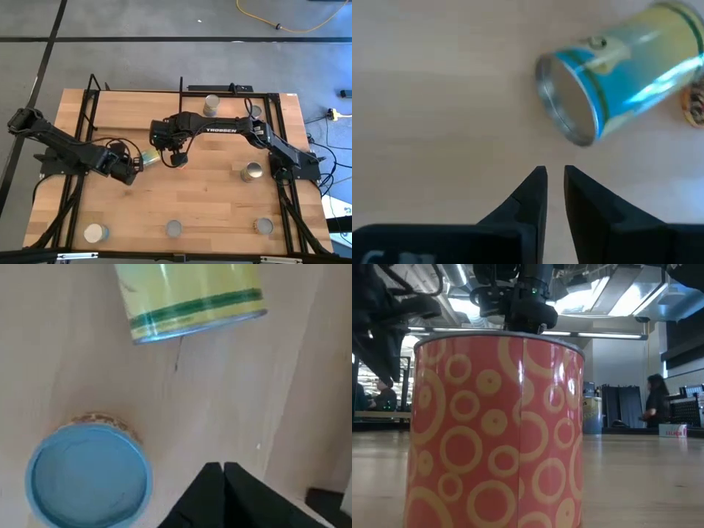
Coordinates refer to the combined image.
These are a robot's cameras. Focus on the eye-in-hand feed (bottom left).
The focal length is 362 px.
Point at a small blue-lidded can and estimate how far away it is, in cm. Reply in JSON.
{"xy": [90, 479], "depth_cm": 19.1}
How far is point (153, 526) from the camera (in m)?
0.230
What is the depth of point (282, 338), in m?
0.222
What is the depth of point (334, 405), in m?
0.235
